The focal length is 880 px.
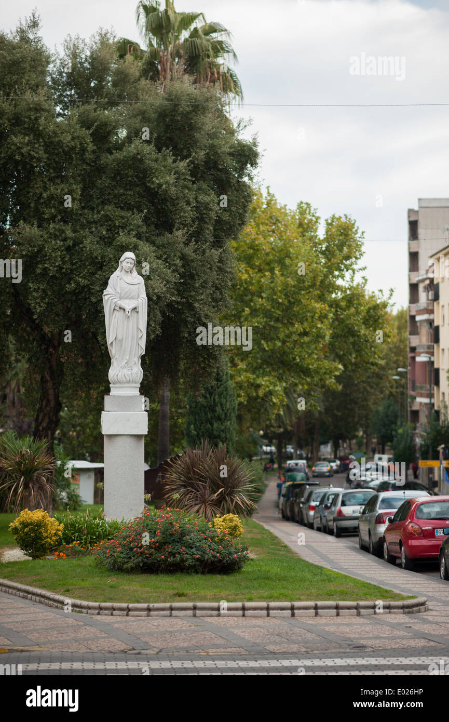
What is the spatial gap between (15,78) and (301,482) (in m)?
21.8

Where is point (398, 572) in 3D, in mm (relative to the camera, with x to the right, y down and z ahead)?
(3334, 4044, 16828)

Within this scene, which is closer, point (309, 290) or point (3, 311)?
point (3, 311)

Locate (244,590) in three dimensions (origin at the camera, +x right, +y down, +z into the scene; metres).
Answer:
(0.27, 3.06, 11.72)

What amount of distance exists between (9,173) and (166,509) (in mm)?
10699

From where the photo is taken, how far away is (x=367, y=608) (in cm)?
1091

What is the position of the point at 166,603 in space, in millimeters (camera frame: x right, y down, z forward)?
(-711, 2961, 10766)

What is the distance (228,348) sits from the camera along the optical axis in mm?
30812

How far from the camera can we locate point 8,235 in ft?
71.1

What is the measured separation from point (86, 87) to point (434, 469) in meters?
47.3

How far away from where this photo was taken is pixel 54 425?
2341 centimetres

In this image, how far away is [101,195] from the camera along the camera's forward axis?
71.7 ft

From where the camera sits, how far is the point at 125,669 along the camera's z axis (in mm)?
7613

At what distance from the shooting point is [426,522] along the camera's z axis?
665 inches

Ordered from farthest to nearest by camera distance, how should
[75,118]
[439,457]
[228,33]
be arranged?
[439,457]
[228,33]
[75,118]

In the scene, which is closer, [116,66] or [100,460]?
[116,66]

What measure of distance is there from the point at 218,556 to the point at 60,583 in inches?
91.9

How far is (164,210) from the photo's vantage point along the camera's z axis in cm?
2220

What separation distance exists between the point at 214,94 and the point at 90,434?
2306cm

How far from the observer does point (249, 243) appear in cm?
3984

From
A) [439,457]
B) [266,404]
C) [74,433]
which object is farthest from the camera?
[439,457]

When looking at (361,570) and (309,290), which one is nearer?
(361,570)
